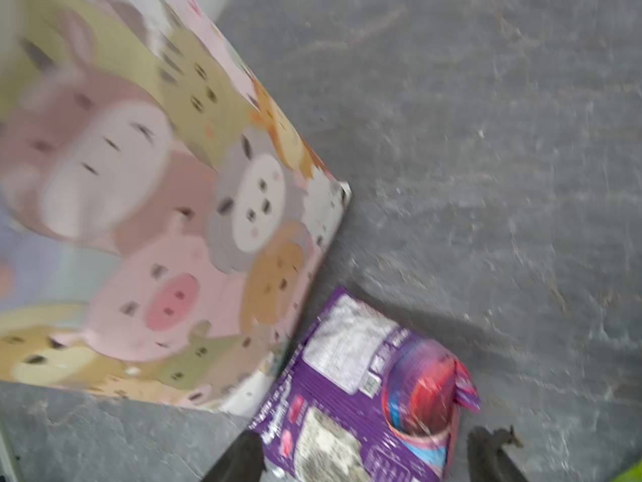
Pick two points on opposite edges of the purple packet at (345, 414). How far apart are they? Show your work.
Actual span ≈ 13.0 cm
Edge pixels: (281, 374), (443, 475)
Span in pixels = √((443 − 281)² + (475 − 374)²) = 191 px
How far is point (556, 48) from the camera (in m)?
0.29
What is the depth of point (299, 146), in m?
0.22
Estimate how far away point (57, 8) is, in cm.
8.8
